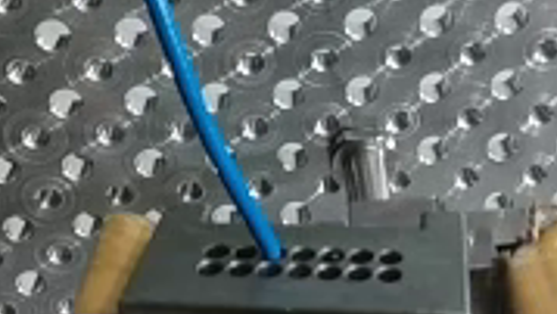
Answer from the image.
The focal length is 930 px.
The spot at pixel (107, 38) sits 0.246 m from the camera.
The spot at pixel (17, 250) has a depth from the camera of 0.281 m.
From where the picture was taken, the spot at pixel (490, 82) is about 0.252 m away.
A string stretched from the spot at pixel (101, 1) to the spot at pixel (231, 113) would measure 0.046 m.
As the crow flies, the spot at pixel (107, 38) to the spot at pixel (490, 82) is 0.103 m.
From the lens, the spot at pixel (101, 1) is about 0.242 m away.
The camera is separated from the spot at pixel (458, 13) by 0.241 m.
